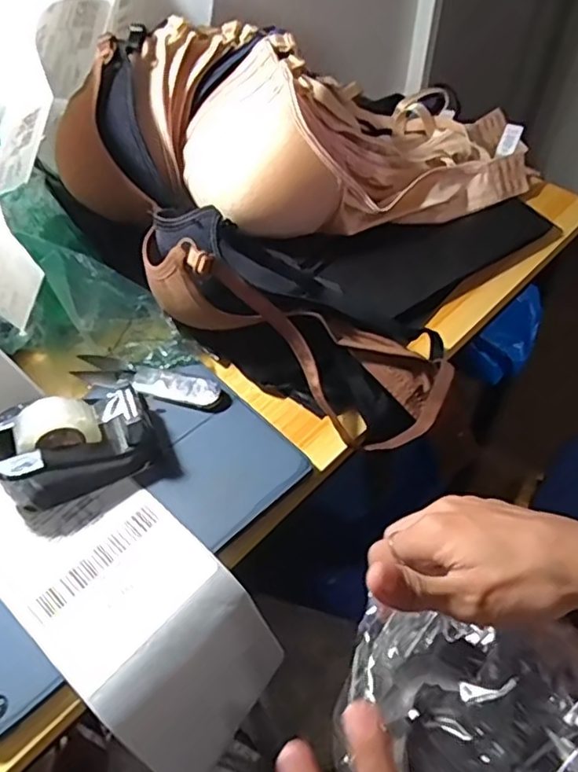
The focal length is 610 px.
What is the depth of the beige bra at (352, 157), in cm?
55.6
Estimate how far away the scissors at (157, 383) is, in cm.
45.3
